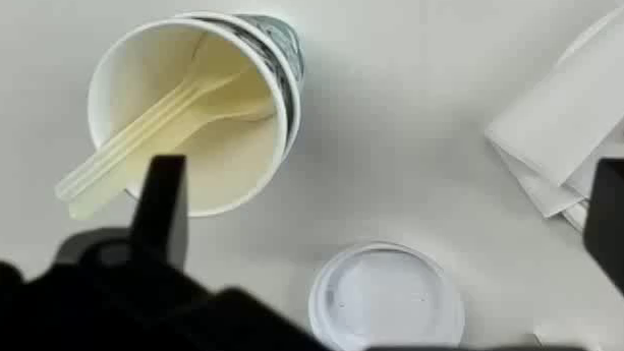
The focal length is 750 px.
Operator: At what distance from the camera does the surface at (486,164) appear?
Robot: 44.8 cm
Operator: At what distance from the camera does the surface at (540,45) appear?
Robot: 42.2 cm
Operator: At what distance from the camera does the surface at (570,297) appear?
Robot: 46.6 cm
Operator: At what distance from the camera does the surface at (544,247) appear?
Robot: 45.9 cm
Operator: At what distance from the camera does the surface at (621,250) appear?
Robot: 15.4 cm
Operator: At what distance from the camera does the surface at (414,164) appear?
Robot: 45.4 cm
